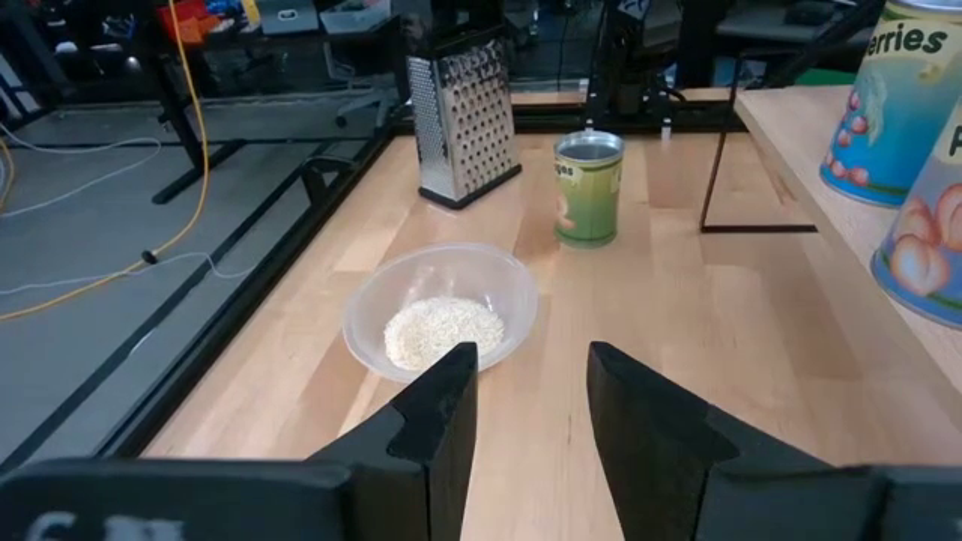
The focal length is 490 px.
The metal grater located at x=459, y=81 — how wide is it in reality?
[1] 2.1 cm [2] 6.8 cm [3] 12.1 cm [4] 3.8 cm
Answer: 3
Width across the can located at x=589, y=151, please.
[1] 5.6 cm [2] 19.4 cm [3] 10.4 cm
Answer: 1
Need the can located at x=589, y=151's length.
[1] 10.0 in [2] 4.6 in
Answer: 2
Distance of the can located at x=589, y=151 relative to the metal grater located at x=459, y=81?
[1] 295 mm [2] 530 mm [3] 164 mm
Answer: 3
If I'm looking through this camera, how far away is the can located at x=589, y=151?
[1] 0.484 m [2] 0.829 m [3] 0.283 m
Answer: 1
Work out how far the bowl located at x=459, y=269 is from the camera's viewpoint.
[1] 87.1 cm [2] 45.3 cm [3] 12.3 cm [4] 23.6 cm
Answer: 2
